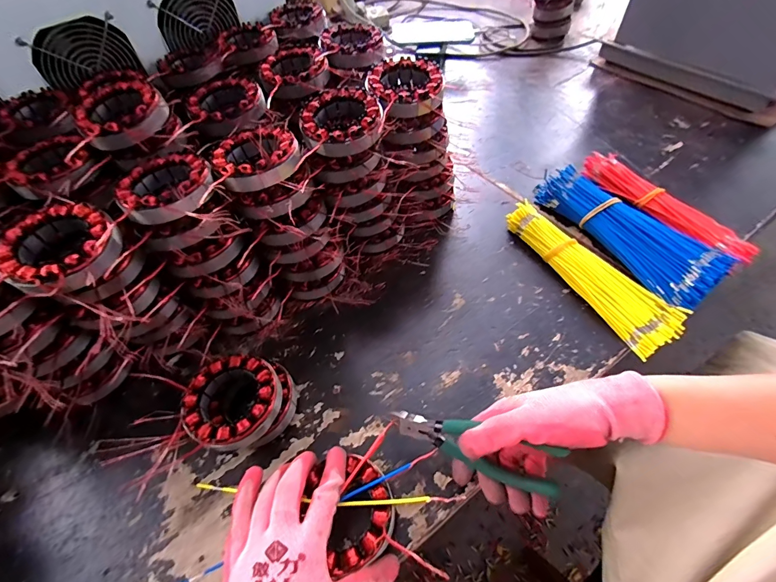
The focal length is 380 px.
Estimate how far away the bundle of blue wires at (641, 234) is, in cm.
49.8
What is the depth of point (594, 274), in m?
0.454
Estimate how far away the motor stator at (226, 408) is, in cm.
36.3
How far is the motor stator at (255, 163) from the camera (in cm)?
38.4
